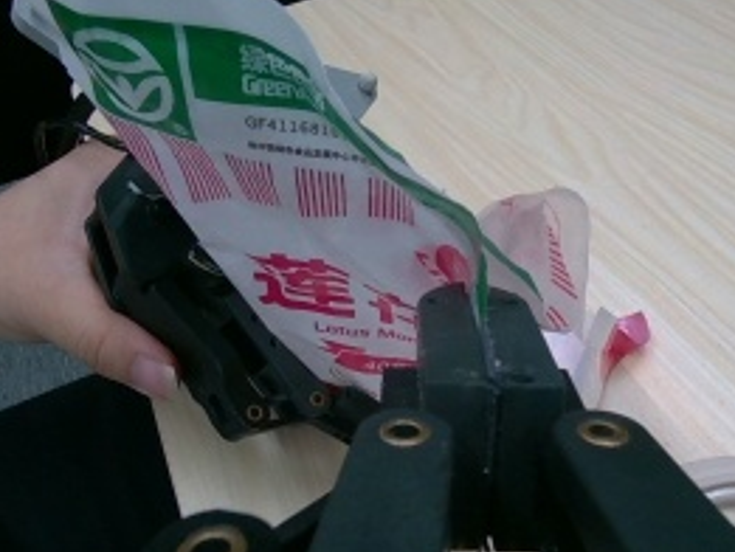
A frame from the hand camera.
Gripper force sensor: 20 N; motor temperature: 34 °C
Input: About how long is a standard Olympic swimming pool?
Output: A standard Olympic swimming pool is 50 metres long.
Input: Please tell me the depth of the spot at pixel (620, 209) as seen from the camera. Give it in inches. A rough figure will do. Format: JSON
Output: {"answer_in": 12}
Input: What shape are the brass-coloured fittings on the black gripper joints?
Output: Round
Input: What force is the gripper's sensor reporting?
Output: The gripper's force sensor is reporting 20 N.
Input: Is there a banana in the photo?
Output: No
Input: 13 inches — is the pink torn strip @ (626, 339) closer than that to the camera? Format: JSON
Output: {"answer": true}
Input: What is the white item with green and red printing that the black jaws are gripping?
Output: A plastic packet
Input: Estimate the distance from the camera to the spot at pixel (257, 294). Give it in inches. A rough figure will do. Format: JSON
Output: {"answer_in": 6}
